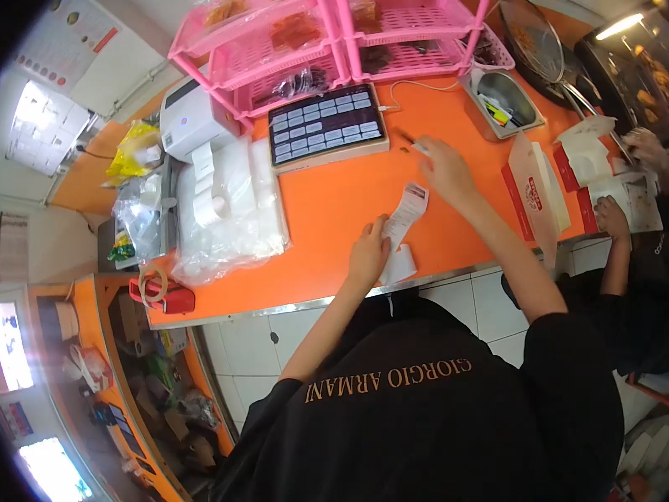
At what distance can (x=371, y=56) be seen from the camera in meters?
0.530

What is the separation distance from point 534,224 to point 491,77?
0.393 metres

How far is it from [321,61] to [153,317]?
3.079 feet

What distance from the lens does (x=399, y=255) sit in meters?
0.502

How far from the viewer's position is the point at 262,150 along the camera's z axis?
57.7cm

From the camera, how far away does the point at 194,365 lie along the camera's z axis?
4.655 ft

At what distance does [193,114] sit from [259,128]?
18.8cm

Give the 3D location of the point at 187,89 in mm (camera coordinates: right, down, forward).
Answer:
(-386, -411, 479)

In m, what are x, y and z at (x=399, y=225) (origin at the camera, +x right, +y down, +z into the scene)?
(0.132, -0.053, 0.511)

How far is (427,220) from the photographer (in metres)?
0.566

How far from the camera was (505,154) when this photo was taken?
0.466m

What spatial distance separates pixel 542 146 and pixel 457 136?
0.272 metres

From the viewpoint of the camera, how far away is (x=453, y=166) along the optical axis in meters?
0.353

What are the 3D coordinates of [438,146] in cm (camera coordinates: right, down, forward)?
(16.7, -17.3, 37.0)

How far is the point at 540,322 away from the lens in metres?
1.270

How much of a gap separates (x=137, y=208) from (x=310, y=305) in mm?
550

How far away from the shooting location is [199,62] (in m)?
0.532

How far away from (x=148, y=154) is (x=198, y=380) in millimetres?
1481
